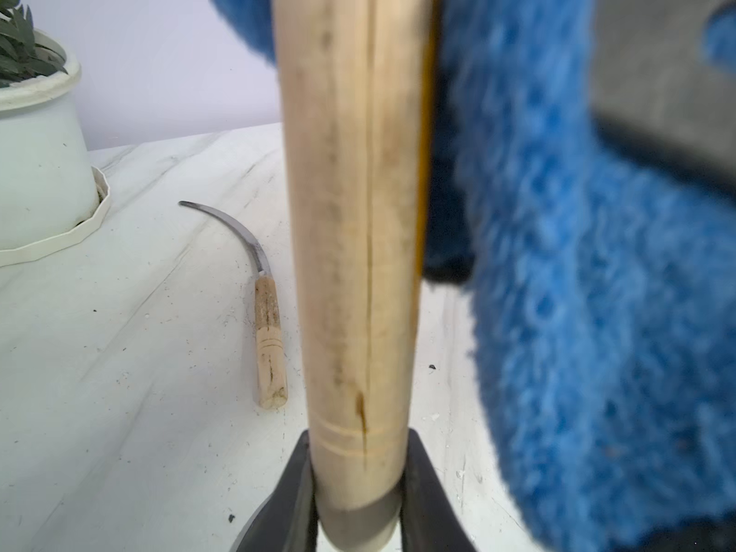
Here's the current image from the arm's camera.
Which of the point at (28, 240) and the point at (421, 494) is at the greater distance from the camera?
That would be the point at (28, 240).
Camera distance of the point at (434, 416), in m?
Maybe 0.299 m.
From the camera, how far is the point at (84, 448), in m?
Roughly 0.210 m from the viewpoint.
